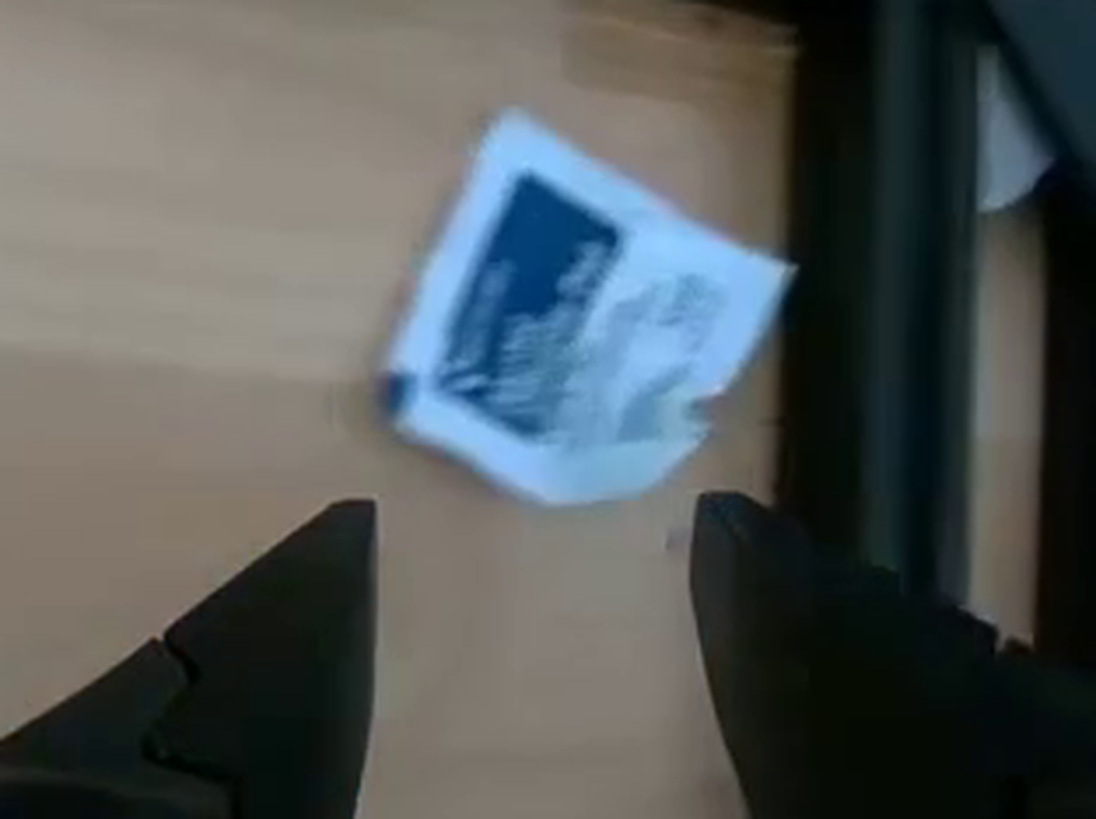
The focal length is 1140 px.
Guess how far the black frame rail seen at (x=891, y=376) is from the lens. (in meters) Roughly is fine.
0.16 meters
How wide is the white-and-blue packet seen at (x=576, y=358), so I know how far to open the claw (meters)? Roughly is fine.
0.05 meters
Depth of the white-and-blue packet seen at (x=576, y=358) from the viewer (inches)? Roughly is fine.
6 inches
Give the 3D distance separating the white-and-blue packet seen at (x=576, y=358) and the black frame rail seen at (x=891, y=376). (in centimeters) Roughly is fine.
5 centimeters
